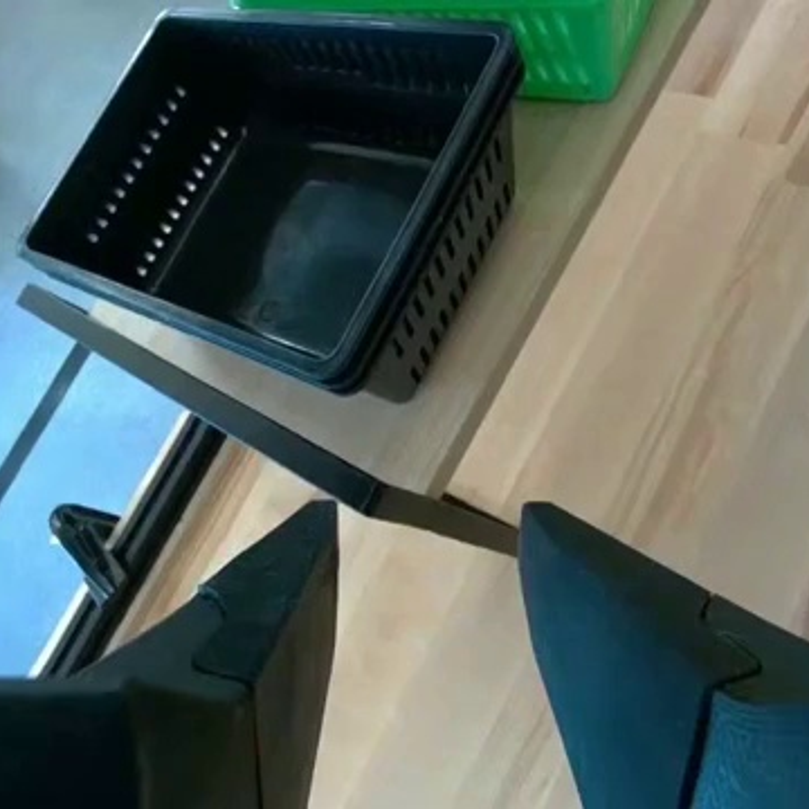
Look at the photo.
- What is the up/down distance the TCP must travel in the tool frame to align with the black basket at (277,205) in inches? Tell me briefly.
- Shift 1.3 inches up to line up.
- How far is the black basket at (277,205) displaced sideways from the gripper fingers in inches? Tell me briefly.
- 2.0 inches to the left, approximately.
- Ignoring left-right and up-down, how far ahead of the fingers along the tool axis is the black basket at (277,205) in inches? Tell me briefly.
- About 8.2 inches.
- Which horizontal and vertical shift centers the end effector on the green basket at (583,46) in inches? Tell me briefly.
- You'd go 2.2 inches to the right and 3.4 inches up.
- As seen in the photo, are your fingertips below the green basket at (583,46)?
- Yes.
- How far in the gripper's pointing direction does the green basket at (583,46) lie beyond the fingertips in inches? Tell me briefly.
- Looks like 6.2 inches.
